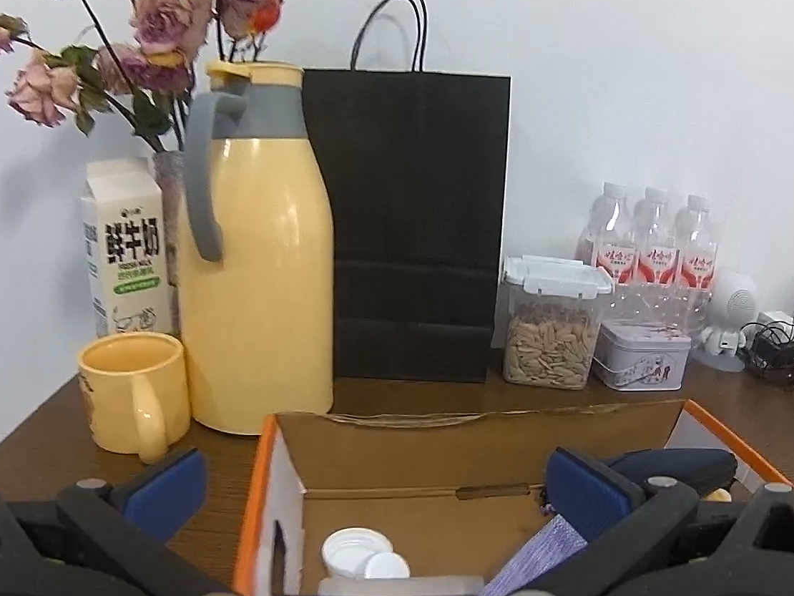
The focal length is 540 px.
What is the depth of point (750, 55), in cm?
55.0
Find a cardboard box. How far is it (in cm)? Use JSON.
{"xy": [451, 489], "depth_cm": 38.0}
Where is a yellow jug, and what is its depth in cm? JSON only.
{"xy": [256, 227], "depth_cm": 39.8}
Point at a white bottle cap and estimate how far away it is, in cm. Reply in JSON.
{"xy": [347, 549], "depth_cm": 29.8}
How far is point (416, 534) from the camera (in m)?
0.338
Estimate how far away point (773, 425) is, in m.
0.471
